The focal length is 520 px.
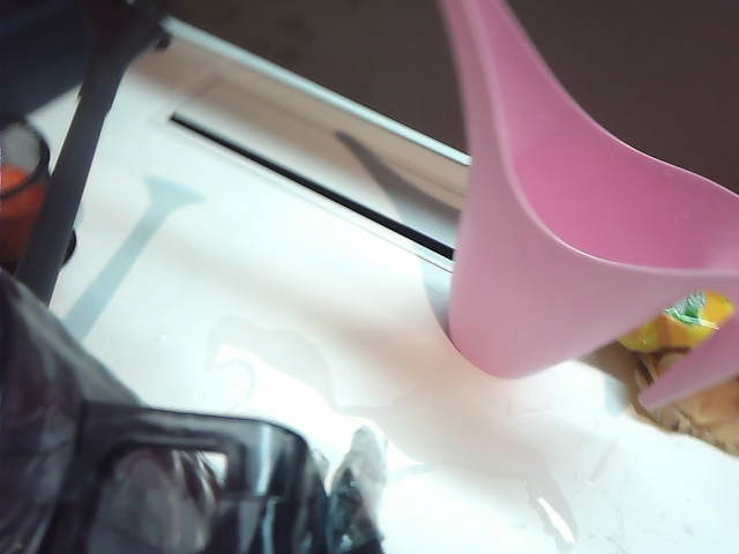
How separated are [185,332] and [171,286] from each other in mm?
46

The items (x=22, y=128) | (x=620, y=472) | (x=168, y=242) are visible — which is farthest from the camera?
(x=168, y=242)

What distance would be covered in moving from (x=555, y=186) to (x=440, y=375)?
0.174 meters

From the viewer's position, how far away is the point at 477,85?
307 millimetres

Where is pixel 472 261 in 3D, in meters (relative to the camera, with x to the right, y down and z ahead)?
(0.068, -0.010, 0.368)

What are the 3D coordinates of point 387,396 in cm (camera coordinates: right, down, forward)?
(0.9, 9.5, 41.2)

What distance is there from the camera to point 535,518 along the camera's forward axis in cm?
38.1

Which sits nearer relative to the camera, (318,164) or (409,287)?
(409,287)

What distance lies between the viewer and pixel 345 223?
51.1 centimetres

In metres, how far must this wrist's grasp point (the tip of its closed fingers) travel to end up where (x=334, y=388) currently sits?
0.316

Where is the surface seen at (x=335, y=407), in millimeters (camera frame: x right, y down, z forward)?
(-31, 100, 397)

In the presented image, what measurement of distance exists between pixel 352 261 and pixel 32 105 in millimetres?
345

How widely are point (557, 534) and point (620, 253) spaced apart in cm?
20.7

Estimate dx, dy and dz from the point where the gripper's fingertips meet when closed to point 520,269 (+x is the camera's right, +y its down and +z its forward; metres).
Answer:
(0.098, -0.041, 0.229)

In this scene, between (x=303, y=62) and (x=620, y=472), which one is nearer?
(x=620, y=472)

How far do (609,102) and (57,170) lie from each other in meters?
0.432

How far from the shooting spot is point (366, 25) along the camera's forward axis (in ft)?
1.707

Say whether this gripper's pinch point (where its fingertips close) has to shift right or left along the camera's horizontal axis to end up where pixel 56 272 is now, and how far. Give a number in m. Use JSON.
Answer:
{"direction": "left", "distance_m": 0.174}

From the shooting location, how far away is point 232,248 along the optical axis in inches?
18.33

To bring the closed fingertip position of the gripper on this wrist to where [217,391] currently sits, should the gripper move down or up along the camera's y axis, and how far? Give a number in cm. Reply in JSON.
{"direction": "down", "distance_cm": 4.8}

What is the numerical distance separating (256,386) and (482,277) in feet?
0.606

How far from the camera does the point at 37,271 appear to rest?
291 mm

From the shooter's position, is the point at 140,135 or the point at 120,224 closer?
the point at 120,224

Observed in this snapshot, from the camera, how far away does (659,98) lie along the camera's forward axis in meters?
0.447

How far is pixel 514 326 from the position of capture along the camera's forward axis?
1.214 ft

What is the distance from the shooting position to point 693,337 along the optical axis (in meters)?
0.429

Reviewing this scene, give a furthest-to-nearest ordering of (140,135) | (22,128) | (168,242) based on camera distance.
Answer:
(140,135)
(168,242)
(22,128)
